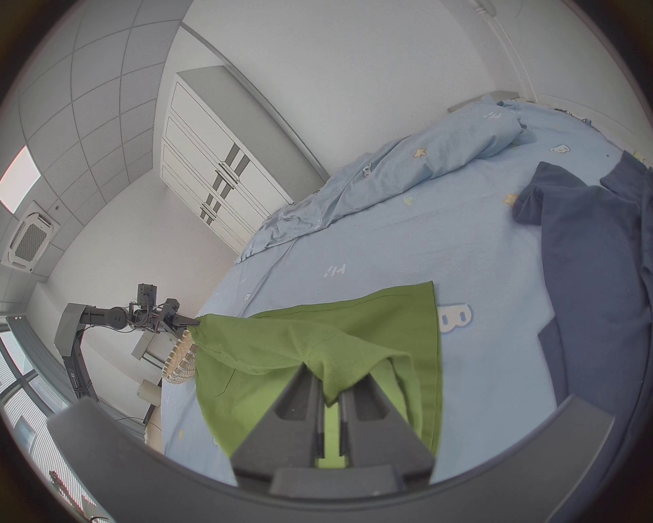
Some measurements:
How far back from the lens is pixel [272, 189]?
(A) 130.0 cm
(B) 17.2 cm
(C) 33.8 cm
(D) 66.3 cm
A

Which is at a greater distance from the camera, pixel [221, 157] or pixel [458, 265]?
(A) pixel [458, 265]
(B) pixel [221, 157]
B

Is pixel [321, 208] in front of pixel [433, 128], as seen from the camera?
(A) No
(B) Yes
A

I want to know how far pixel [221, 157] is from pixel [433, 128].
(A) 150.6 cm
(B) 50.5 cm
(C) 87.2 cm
A

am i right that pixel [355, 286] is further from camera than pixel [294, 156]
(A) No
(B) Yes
A

